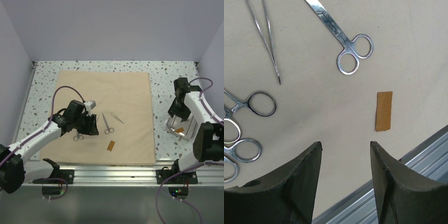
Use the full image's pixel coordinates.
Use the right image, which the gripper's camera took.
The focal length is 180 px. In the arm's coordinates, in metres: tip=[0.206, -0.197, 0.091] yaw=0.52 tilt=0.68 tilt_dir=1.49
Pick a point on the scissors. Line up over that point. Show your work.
Scissors: pixel (344, 40)
Going straight down, the gripper lands at: (320, 116)
Offset right in the image ≈ 0.030 m
Offset up in the image ≈ 0.087 m
Image right, in the arm's axes = (cos(yaw), sin(yaw)) = (cos(0.52), sin(0.52)) = (0.868, 0.497)
Image up, in the arm's axes = (-sin(yaw), cos(yaw)) = (-0.497, 0.868)
Move = offset right · image right + offset up · image up = 0.030 · (0.868, 0.497) + 0.087 · (-0.497, 0.868) = (-0.017, 0.090) m
Target = tip + move = (0.206, -0.197) + (-0.017, 0.090) = (0.189, -0.107) m
Length of the move = √((-0.017)² + 0.090²) = 0.092 m
Lined up before moving (within 0.02 m)? 0.092 ≥ 0.02, so no
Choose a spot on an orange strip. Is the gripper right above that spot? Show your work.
Orange strip: pixel (384, 111)
Going straight down, the gripper lands at: (320, 116)
Offset right in the image ≈ 0.090 m
Offset up in the image ≈ -0.003 m
Image right, in the arm's axes = (cos(yaw), sin(yaw)) = (cos(0.52), sin(0.52)) = (0.868, 0.497)
Image up, in the arm's axes = (-sin(yaw), cos(yaw)) = (-0.497, 0.868)
Move = offset right · image right + offset up · image up = 0.090 · (0.868, 0.497) + (-0.003) · (-0.497, 0.868) = (0.080, 0.042) m
Target = tip + move = (0.206, -0.197) + (0.080, 0.042) = (0.286, -0.155) m
Length of the move = √(0.080² + 0.042²) = 0.090 m
Lined up (within 0.02 m)? 0.090 ≥ 0.02, so no
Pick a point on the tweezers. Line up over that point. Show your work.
Tweezers: pixel (274, 61)
Going straight down, the gripper lands at: (320, 116)
Offset right in the image ≈ -0.044 m
Offset up in the image ≈ 0.063 m
Image right, in the arm's axes = (cos(yaw), sin(yaw)) = (cos(0.52), sin(0.52)) = (0.868, 0.497)
Image up, in the arm's axes = (-sin(yaw), cos(yaw)) = (-0.497, 0.868)
Move = offset right · image right + offset up · image up = -0.044 · (0.868, 0.497) + 0.063 · (-0.497, 0.868) = (-0.070, 0.033) m
Target = tip + move = (0.206, -0.197) + (-0.070, 0.033) = (0.136, -0.164) m
Length of the move = √((-0.070)² + 0.033²) = 0.077 m
Lined up before moving (within 0.02 m)? 0.077 ≥ 0.02, so no
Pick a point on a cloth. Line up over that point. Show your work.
Cloth: pixel (428, 56)
Going straight down, the gripper lands at: (320, 116)
Offset right in the image ≈ 0.162 m
Offset up in the image ≈ 0.071 m
Image right, in the arm's axes = (cos(yaw), sin(yaw)) = (cos(0.52), sin(0.52)) = (0.868, 0.497)
Image up, in the arm's axes = (-sin(yaw), cos(yaw)) = (-0.497, 0.868)
Move = offset right · image right + offset up · image up = 0.162 · (0.868, 0.497) + 0.071 · (-0.497, 0.868) = (0.105, 0.142) m
Target = tip + move = (0.206, -0.197) + (0.105, 0.142) = (0.311, -0.055) m
Length of the move = √(0.105² + 0.142²) = 0.177 m
Lined up before moving (within 0.02 m)? 0.177 ≥ 0.02, so no
